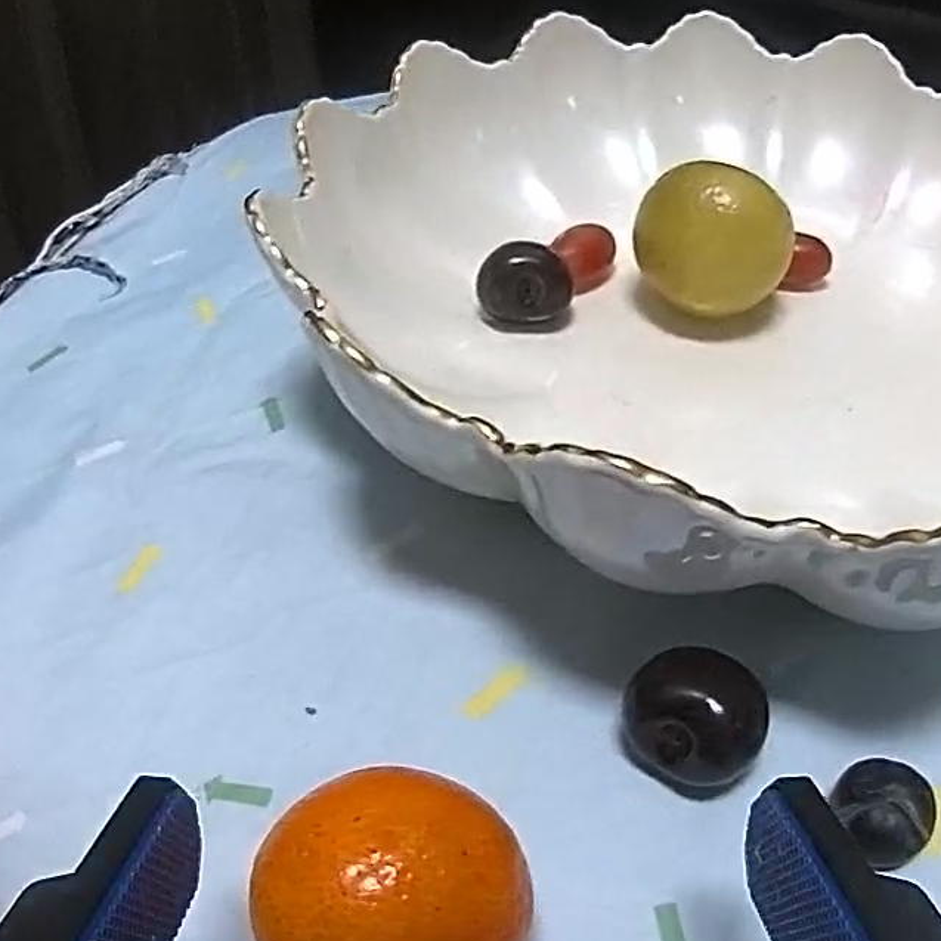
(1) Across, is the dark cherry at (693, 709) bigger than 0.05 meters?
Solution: no
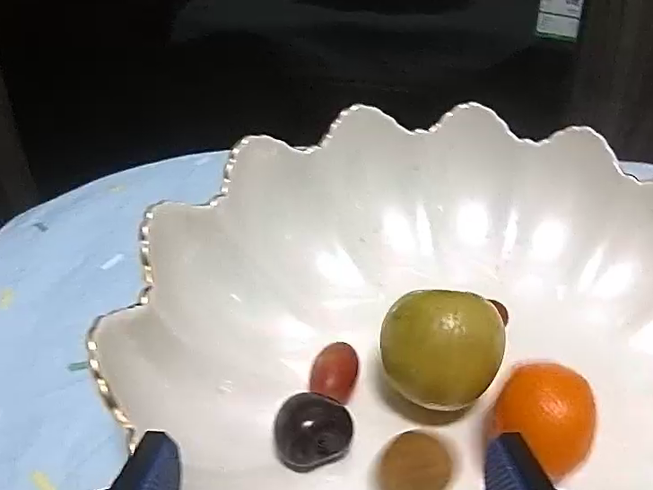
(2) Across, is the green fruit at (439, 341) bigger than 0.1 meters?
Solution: no
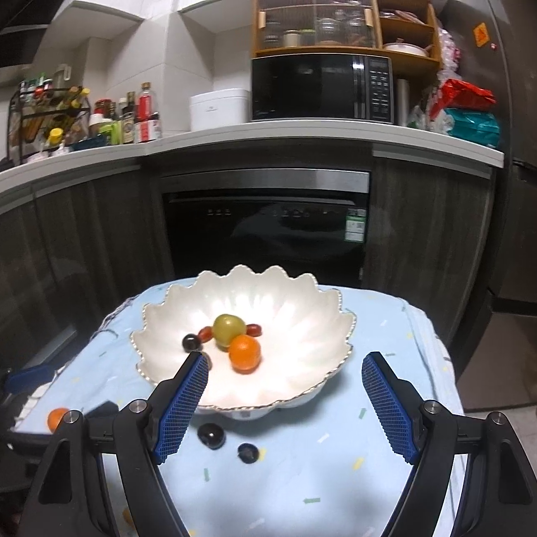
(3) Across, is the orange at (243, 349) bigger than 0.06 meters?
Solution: no
